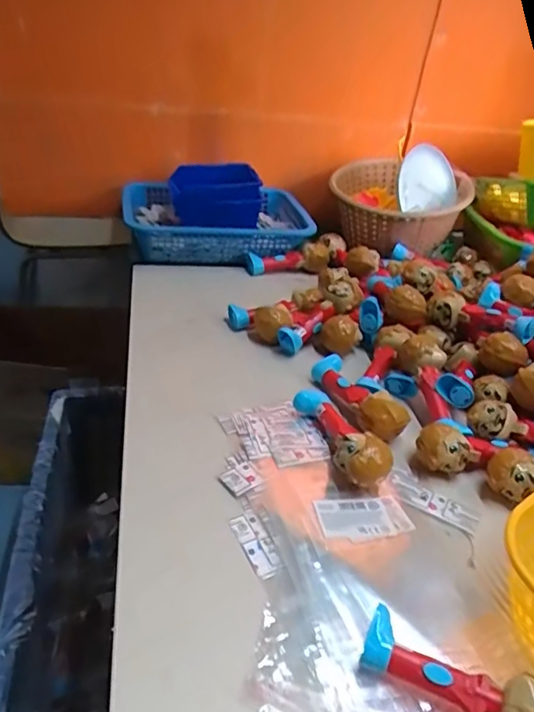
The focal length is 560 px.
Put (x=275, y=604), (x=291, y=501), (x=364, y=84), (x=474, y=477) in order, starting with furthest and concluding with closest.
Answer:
1. (x=364, y=84)
2. (x=474, y=477)
3. (x=291, y=501)
4. (x=275, y=604)

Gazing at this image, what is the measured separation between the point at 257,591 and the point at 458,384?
291mm

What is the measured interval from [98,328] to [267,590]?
3.171 feet

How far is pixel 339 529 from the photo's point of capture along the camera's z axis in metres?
0.437

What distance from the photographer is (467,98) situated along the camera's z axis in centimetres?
98.2

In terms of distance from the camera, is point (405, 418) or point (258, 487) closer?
point (258, 487)

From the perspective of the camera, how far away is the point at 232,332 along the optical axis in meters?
0.697

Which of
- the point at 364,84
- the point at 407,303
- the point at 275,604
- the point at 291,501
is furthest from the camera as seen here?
the point at 364,84

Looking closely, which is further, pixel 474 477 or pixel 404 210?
pixel 404 210

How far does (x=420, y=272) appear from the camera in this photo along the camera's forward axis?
70.0cm

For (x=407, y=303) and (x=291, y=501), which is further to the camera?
(x=407, y=303)

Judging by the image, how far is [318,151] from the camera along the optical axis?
3.356 feet

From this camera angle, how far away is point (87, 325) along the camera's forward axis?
1.245m

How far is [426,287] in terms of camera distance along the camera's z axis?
0.702 metres

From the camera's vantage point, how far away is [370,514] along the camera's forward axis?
455 millimetres

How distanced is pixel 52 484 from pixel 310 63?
808 mm

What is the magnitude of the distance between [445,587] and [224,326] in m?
0.397

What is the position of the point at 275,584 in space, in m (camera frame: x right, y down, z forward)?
(0.006, 0.161, 0.390)

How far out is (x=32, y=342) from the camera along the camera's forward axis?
1.217 metres

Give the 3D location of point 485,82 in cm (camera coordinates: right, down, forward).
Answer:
(38.0, -47.6, 96.7)

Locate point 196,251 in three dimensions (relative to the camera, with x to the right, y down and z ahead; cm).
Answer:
(-10.3, -15.3, 82.0)

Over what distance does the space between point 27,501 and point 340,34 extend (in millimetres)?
915

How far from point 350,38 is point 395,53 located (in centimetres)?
10.8
